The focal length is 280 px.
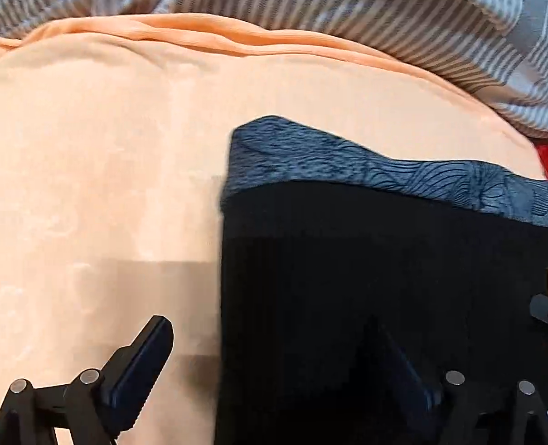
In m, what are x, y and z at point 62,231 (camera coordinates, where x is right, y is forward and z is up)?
(-0.129, 0.135, -0.003)

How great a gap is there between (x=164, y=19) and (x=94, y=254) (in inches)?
8.30

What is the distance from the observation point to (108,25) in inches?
6.97

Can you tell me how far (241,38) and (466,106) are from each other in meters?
0.281

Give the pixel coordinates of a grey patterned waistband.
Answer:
(360,169)

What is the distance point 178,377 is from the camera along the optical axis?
12.8 centimetres

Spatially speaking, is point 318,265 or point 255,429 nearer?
point 255,429

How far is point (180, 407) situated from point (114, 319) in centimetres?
6.1

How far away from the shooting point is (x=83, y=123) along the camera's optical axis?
0.157m

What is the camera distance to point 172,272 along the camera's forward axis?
14.6cm

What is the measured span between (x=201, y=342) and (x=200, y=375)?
0.019 m

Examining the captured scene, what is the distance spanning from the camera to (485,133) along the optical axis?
26.8 centimetres

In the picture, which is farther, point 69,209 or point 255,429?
point 69,209

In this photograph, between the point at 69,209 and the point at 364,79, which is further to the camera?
the point at 364,79

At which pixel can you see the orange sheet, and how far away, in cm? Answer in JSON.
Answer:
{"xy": [65, 205], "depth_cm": 13.9}

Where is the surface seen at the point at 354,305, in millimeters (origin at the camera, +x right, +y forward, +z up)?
(38, 123, -38)

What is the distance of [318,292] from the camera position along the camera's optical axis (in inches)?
4.86

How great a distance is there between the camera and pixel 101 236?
0.462ft

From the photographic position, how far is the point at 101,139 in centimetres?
15.7
